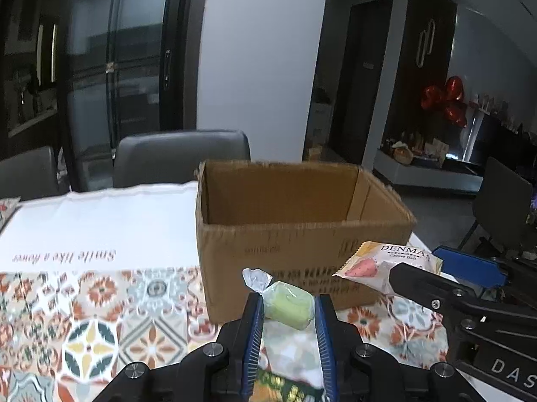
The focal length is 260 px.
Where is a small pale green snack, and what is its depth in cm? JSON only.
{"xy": [288, 303], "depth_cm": 12.5}
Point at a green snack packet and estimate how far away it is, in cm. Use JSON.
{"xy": [278, 396], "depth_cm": 22.8}
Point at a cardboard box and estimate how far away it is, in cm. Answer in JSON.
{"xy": [245, 202], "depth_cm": 36.5}
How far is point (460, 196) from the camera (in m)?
2.72
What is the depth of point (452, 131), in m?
2.31
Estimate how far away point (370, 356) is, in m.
0.07
